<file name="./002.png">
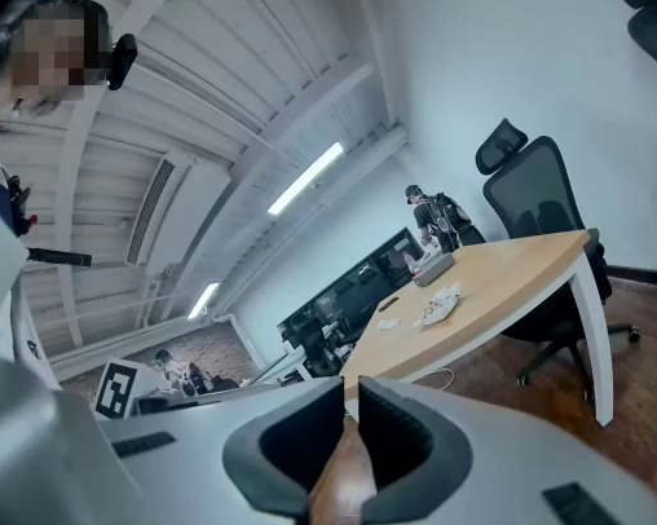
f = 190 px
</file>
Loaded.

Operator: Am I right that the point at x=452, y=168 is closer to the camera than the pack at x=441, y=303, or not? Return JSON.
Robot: {"estimate": false}
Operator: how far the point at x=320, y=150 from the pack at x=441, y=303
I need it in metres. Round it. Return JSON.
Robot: {"estimate_m": 3.1}
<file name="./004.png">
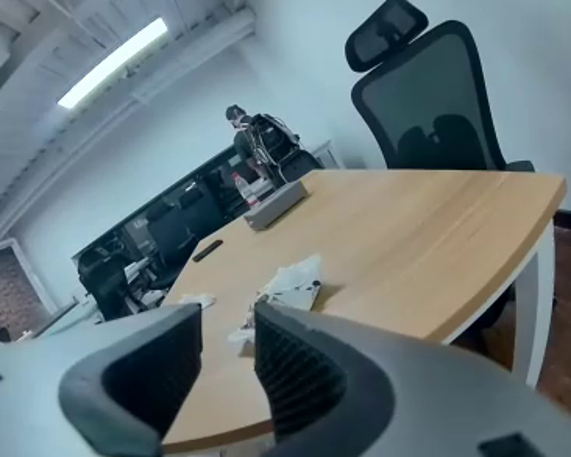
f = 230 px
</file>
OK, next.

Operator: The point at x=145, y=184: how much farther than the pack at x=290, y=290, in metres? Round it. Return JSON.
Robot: {"estimate_m": 2.5}
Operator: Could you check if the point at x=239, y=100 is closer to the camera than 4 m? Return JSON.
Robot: {"estimate": true}
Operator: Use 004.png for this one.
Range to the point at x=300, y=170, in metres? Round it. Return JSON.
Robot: {"estimate_m": 1.7}
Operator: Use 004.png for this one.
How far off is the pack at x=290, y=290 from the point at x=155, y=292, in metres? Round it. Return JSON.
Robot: {"estimate_m": 2.5}
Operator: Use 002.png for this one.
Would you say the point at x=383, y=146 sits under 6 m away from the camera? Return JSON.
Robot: {"estimate": true}
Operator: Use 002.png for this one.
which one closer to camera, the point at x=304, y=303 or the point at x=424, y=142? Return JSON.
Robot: {"estimate": "point at x=424, y=142"}
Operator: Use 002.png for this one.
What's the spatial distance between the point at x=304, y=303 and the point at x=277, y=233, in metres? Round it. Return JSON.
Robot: {"estimate_m": 1.5}
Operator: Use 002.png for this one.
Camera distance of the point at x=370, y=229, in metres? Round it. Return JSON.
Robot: {"estimate_m": 3.4}
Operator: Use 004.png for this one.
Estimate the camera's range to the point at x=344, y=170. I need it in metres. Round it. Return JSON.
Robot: {"estimate_m": 0.9}
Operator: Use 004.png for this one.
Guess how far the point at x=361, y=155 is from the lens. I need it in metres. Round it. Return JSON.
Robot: {"estimate_m": 2.3}
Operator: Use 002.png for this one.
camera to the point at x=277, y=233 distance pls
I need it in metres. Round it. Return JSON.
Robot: {"estimate_m": 3.5}
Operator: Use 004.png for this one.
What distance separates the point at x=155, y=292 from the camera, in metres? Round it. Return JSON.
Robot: {"estimate_m": 2.3}
